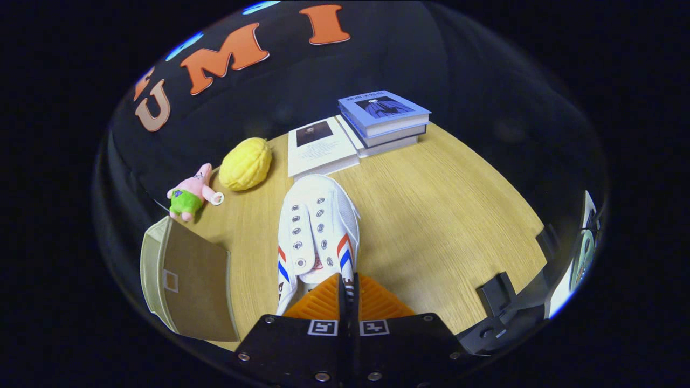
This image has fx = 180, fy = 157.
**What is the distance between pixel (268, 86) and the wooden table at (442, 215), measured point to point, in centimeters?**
Roughly 74.8 cm.

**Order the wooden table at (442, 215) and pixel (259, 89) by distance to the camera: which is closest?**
The wooden table at (442, 215).

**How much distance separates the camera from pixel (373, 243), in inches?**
Somewhere near 10.9 in.

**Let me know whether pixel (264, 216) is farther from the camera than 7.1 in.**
Yep.

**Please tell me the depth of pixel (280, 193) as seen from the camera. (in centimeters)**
About 40.1 cm from the camera.

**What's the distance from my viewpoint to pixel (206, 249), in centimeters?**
It's 25.1 cm away.

